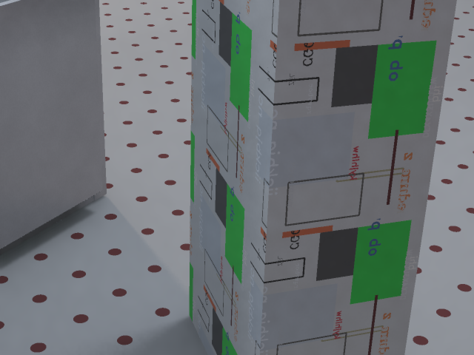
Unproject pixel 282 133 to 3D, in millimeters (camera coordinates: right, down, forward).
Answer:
(15, -14, 280)

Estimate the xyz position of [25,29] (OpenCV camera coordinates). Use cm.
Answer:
(-10.0, -7.1, 41.6)

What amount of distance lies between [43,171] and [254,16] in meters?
0.208

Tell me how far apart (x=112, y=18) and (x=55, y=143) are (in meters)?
0.422

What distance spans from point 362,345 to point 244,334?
0.148 ft

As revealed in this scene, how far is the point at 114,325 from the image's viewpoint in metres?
0.413

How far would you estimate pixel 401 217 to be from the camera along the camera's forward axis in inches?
12.24

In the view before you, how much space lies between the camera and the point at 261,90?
0.284 m

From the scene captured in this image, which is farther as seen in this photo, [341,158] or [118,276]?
[118,276]

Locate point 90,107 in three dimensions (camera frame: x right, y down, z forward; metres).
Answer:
(-0.079, -0.038, 0.474)

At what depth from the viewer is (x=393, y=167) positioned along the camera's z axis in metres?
0.300

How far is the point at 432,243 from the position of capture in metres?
0.490

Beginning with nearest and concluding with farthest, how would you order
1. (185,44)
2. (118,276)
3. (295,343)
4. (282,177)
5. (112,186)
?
(282,177) → (295,343) → (118,276) → (112,186) → (185,44)

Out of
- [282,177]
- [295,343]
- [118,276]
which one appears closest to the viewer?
[282,177]

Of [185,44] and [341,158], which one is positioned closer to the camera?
[341,158]

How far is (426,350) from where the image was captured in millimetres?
403

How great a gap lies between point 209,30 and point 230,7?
30mm

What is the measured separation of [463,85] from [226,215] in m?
0.434

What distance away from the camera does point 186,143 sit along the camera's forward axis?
0.599 m

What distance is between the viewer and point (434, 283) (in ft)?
1.488

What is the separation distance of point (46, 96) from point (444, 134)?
307mm

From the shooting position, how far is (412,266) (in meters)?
0.323

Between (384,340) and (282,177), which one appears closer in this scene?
(282,177)
